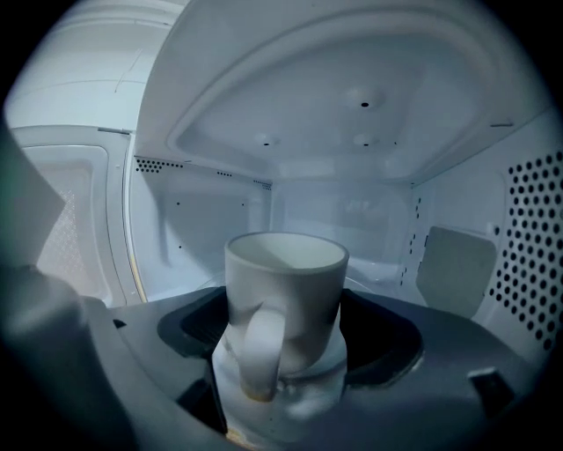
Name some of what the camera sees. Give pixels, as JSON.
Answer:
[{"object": "cup", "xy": [286, 263]}]

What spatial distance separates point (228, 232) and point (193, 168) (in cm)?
12.4

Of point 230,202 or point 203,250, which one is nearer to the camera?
point 203,250

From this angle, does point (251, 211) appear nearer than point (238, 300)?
No

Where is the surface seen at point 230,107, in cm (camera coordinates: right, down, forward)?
(-4.5, -10.1, 8.9)

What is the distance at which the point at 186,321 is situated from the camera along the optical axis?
1.72 inches

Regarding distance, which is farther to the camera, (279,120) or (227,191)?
(227,191)

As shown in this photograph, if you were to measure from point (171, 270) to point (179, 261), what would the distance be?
1.7cm

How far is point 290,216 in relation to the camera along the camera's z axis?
0.975 ft

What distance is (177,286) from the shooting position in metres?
0.151

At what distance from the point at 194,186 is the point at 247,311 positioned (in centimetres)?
18.2

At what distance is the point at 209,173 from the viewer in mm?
185

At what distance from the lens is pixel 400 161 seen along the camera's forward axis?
137 mm

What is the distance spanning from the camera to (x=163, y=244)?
136 mm

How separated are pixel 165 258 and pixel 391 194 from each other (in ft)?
1.173

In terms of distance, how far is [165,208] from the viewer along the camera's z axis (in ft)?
0.440

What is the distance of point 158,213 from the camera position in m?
0.127

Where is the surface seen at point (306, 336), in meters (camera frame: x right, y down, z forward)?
(0.013, 0.059, 0.058)
